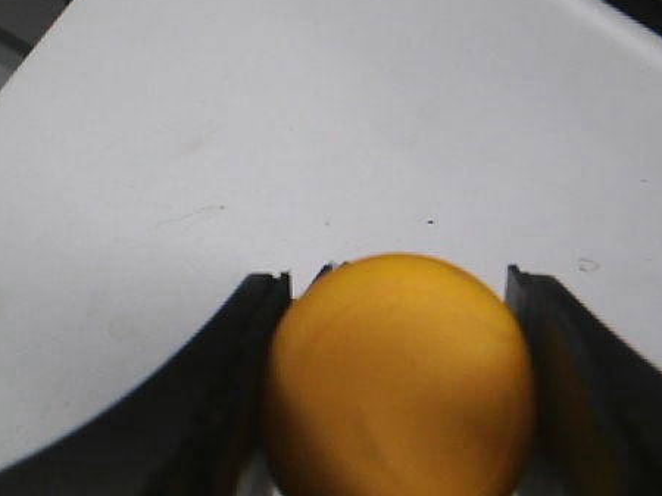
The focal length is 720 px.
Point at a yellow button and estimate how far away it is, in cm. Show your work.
Pixel: (397, 417)
Edge pixels: (264, 398), (533, 398)
Size in the image = 533 - 264 = 269 px
Actual size ≈ 3.8 cm
Distance from the camera = focal length · actual size / size in the image = 720 · 3.8 / 269 = 10.2 cm
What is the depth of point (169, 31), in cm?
28.2
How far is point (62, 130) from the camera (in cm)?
26.1
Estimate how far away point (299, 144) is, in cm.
28.3
